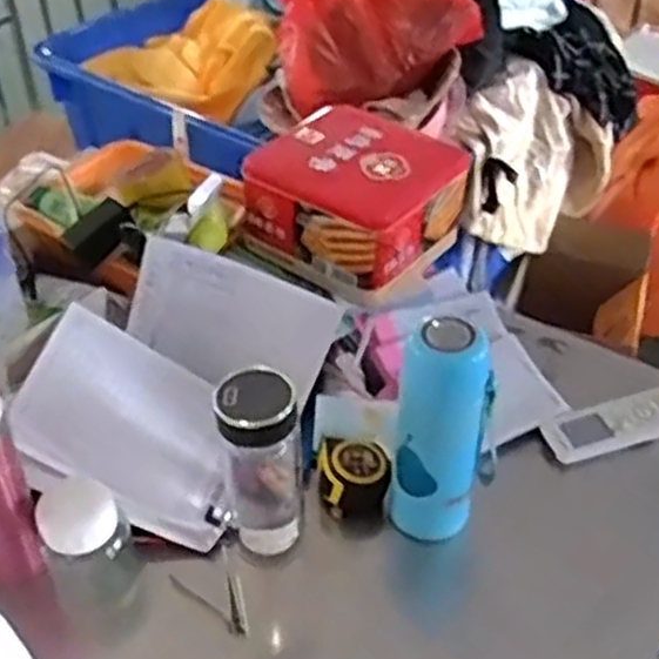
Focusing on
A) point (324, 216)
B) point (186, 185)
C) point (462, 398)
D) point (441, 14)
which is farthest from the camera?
point (441, 14)

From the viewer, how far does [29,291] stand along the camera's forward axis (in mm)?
1056

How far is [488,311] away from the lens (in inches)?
38.63

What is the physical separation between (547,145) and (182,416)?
37.14 inches

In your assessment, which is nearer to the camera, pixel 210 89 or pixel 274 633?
pixel 274 633

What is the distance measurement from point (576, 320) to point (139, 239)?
3.173 ft

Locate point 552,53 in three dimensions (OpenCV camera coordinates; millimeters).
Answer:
(353, -437, 1471)

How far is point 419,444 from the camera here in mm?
734

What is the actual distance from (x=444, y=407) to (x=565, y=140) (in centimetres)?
94.9

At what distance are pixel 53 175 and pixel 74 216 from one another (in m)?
0.054

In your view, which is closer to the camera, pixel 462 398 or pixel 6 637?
pixel 6 637

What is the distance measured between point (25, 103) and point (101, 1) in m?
0.405

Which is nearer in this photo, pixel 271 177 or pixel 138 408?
pixel 138 408

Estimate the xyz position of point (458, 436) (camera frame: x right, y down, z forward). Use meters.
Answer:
(0.104, 0.087, 0.727)

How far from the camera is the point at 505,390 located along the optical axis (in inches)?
35.18

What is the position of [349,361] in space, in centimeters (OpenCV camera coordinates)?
(2.0, 3.3, 92.4)

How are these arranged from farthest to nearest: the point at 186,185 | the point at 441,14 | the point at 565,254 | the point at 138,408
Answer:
the point at 565,254, the point at 441,14, the point at 186,185, the point at 138,408

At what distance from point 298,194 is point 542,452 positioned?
0.350 meters

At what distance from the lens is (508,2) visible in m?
1.535

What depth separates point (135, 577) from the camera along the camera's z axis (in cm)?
76.7

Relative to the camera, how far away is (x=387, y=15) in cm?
123.8

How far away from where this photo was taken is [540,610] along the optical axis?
31.93 inches

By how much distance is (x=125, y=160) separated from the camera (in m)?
1.163
